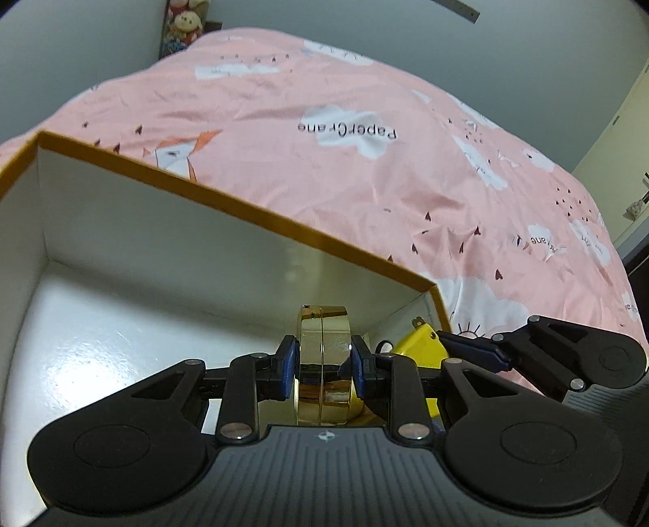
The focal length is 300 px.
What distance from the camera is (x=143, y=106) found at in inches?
14.91

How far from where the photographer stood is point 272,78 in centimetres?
48.9

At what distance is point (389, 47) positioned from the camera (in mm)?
1497

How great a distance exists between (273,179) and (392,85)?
0.409 m

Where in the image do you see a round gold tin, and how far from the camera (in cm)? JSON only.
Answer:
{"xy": [322, 365], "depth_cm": 12.8}

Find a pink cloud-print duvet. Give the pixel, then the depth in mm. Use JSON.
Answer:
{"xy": [365, 170], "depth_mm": 458}

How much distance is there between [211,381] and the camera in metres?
0.089

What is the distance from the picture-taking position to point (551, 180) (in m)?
0.843

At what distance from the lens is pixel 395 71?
3.057ft

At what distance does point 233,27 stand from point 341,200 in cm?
192.0

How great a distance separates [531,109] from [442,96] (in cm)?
140.7

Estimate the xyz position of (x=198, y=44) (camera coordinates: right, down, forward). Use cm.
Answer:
(-38.8, -69.3, 67.5)

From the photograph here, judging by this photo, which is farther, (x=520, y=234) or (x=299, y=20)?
(x=299, y=20)

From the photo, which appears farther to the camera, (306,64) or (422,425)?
(306,64)

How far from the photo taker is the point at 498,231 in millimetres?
380

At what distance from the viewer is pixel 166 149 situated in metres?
0.333

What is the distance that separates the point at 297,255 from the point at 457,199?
0.386m

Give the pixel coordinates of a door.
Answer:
[625,170]

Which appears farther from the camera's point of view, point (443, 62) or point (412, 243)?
point (443, 62)

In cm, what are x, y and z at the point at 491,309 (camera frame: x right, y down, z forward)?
(19.6, 4.7, 32.2)
